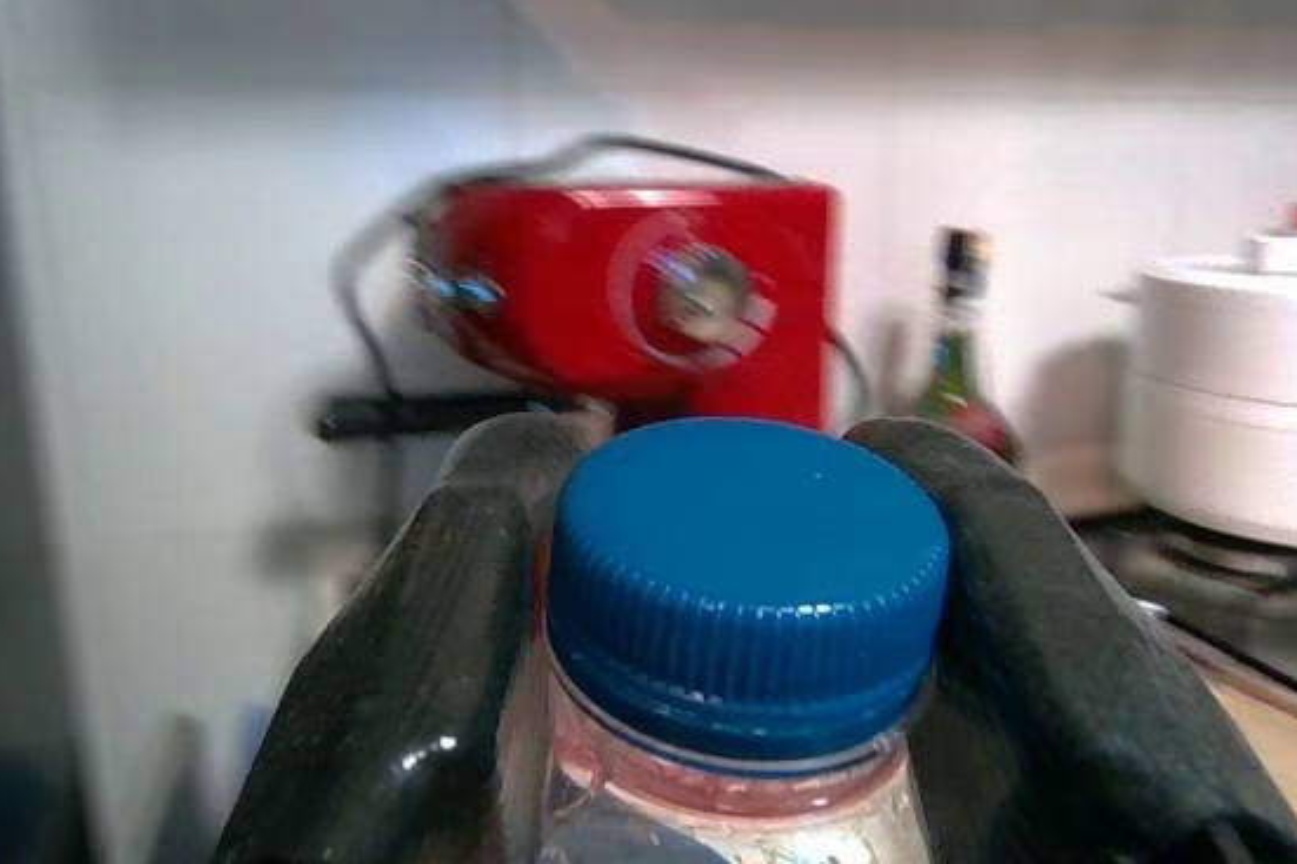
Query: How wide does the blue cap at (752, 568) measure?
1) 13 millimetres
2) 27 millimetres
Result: 2
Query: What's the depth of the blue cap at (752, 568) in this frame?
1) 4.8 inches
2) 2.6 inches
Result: 2
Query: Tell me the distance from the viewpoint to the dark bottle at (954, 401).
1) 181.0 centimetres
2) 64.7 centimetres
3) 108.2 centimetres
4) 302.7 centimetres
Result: 2
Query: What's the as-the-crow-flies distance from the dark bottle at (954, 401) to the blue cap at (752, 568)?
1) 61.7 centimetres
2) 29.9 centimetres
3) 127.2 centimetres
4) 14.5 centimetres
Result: 1
